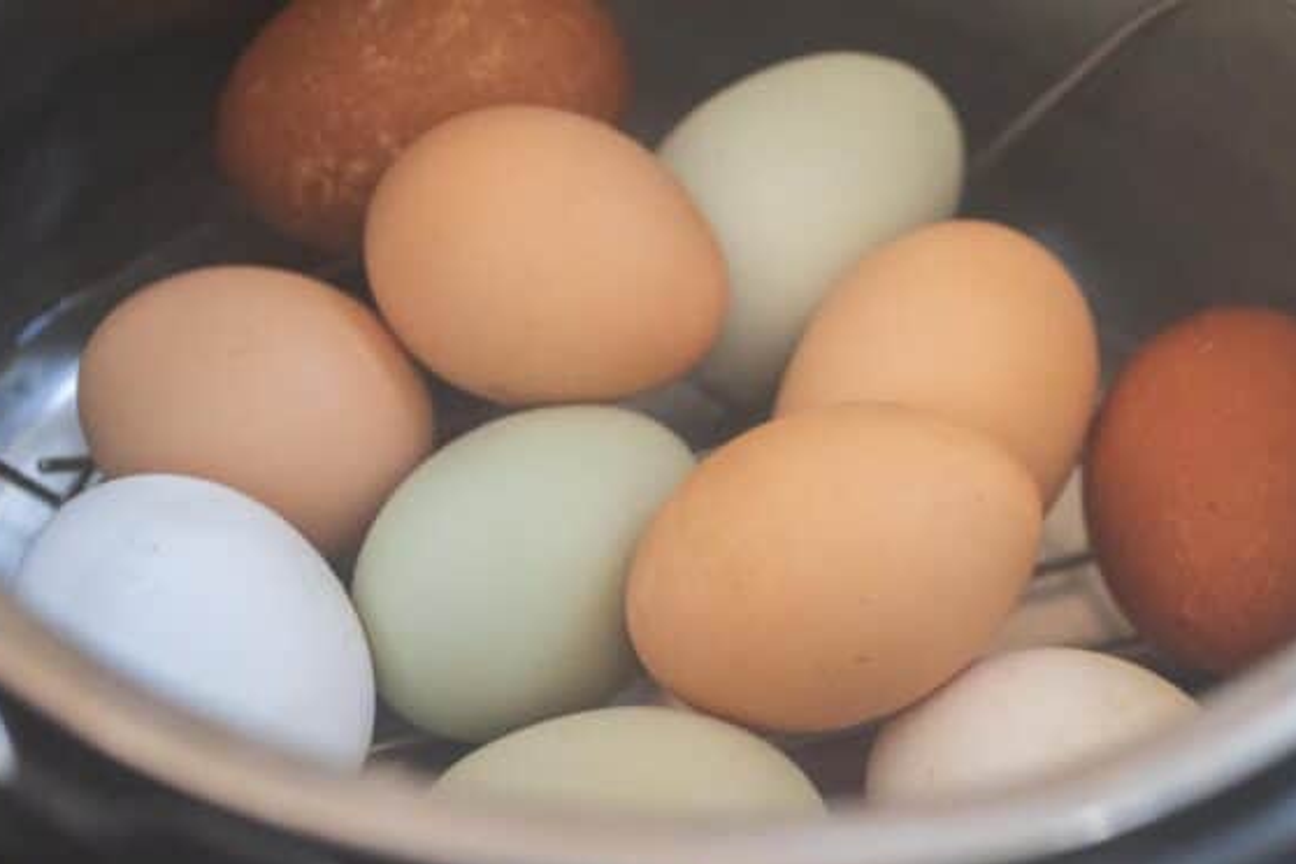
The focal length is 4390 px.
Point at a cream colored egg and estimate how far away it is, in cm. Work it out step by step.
Position in the image: (639, 769)
Opposite edges: (458, 765), (814, 788)
Span in the image = √((814 − 458)² + (788 − 765)²) = 357 px
Real span ≈ 4.9 cm
Distance = focal length × real span ÷ span in the image = 4390 × 4.9 ÷ 357 = 60.3 cm
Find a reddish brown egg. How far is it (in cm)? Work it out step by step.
Position in the image: (1239, 486)
Opposite edges: (1208, 672), (1266, 310)
Span in the image = √((1266 − 1208)² + (672 − 310)²) = 367 px
Real span ≈ 5.5 cm
Distance = focal length × real span ÷ span in the image = 4390 × 5.5 ÷ 367 = 65.8 cm
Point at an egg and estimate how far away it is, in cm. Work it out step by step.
Position in the image: (832, 570)
Opposite edges: (639, 639), (1039, 493)
Span in the image = √((1039 − 639)² + (639 − 493)²) = 426 px
Real span ≈ 6.0 cm
Distance = focal length × real span ÷ span in the image = 4390 × 6.0 ÷ 426 = 61.8 cm
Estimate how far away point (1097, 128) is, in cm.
72.1
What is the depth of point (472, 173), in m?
0.653
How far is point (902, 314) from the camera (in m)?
0.659
